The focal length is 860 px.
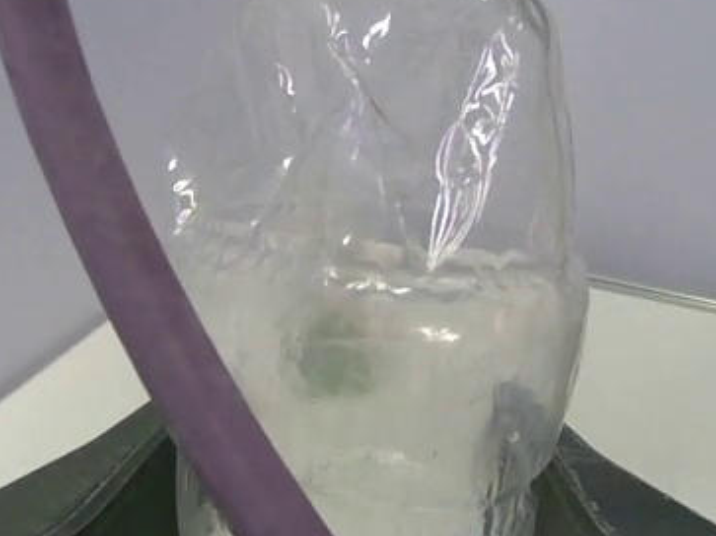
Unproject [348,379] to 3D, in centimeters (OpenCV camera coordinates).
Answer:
(-0.1, 1.2, 9.0)

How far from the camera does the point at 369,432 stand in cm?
9.1

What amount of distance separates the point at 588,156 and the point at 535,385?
829 mm

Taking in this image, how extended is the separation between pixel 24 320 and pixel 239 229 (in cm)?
81.0

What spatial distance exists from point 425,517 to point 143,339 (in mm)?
40

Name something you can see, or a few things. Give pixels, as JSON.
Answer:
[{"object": "plain clear bottle", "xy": [383, 207]}, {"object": "purple cable", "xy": [146, 267]}]

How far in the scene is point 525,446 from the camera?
0.335ft

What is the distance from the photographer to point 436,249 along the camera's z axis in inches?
3.54

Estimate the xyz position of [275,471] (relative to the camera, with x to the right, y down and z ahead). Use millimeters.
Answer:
(-7, 16, 68)

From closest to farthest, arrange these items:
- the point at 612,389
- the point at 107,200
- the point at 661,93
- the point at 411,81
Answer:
the point at 107,200 → the point at 411,81 → the point at 612,389 → the point at 661,93

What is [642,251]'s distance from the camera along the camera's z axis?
0.91 metres

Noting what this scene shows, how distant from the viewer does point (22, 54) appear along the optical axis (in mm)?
71

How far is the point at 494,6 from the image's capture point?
9.4 centimetres

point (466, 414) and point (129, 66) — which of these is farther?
point (129, 66)

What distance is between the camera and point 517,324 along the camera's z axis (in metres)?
0.09

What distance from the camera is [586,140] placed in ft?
2.88

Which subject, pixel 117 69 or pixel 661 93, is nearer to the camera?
pixel 661 93

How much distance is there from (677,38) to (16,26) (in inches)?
31.48
